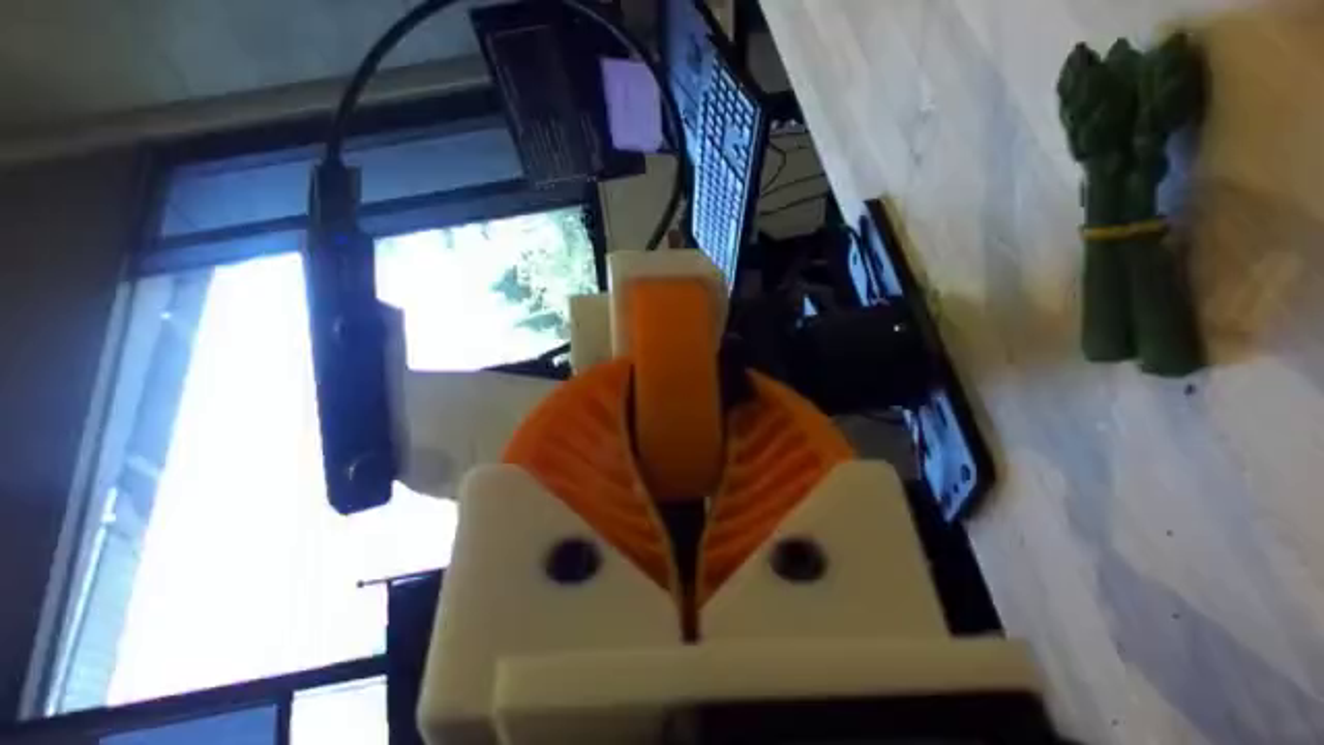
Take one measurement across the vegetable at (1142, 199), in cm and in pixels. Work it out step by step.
True size ≈ 10.0 cm
Edge pixels: (1128, 42), (1158, 374)
Apparent size = √((1158 − 1128)² + (374 − 42)²) = 333 px
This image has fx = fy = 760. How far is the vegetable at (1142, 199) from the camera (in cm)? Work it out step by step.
Distance = focal length × true size ÷ apparent size = 760 × 10.0 ÷ 333 = 22.8 cm
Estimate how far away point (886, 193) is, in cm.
47.8
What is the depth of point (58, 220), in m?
2.702
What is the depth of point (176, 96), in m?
2.678
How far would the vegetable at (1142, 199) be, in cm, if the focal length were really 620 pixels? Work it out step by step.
Distance = focal length × true size ÷ apparent size = 620 × 10.0 ÷ 333 = 18.6 cm
